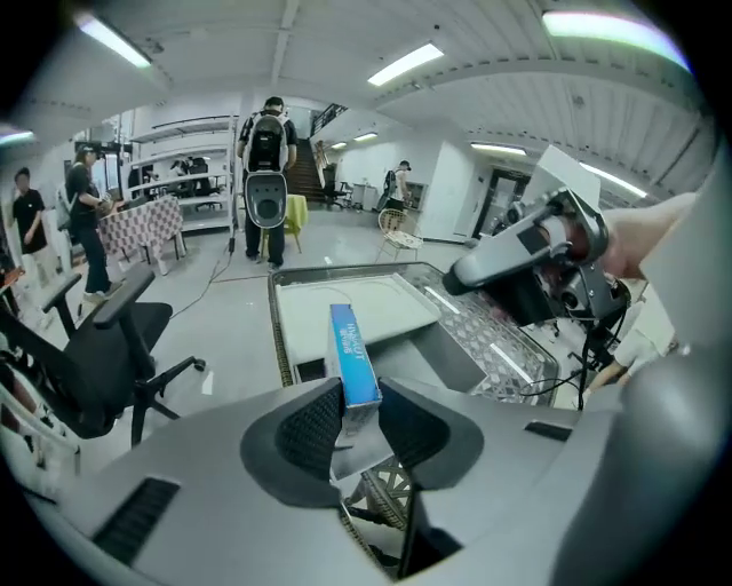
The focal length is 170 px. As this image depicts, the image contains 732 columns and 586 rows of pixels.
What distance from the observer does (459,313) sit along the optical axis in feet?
1.503

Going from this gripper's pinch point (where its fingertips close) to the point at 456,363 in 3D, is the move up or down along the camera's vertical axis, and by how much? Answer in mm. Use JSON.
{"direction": "down", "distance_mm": 62}

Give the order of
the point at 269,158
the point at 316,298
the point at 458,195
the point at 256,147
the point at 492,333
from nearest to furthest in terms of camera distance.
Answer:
the point at 316,298 → the point at 492,333 → the point at 256,147 → the point at 269,158 → the point at 458,195

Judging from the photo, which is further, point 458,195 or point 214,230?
point 458,195

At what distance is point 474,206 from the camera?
4267 millimetres

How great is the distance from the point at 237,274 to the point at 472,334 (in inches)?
78.29

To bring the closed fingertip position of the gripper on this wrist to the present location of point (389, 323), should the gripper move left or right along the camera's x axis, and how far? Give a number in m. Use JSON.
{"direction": "right", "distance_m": 0.032}

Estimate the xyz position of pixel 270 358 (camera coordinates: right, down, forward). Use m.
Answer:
(-0.563, 0.405, 0.947)

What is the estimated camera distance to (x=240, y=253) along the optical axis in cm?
193.5

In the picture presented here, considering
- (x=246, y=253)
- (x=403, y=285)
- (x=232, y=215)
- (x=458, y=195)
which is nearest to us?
(x=403, y=285)

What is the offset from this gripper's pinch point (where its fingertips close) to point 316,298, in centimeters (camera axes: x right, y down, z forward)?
(-7.9, -4.5, 15.0)

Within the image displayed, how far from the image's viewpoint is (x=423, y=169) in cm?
333.1

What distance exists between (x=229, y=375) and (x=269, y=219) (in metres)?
1.187

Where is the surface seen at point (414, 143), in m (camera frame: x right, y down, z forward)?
(1.256, -3.589, 3.274)

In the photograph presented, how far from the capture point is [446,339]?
265mm

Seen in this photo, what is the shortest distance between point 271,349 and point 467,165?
17.548ft

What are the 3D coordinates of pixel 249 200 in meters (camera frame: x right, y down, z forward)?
(-0.875, -0.719, 1.110)

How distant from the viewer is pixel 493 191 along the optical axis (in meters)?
4.052

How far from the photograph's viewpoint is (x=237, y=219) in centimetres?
267.0

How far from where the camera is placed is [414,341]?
12.19 inches

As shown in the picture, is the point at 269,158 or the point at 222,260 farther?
the point at 222,260

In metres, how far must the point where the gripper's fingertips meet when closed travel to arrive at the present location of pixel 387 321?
0.145

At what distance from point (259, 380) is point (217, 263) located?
1612 millimetres

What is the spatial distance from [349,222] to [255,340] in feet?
12.221

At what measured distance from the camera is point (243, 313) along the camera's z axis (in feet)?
3.847

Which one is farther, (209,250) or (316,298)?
(209,250)

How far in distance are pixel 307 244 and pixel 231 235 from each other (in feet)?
4.478
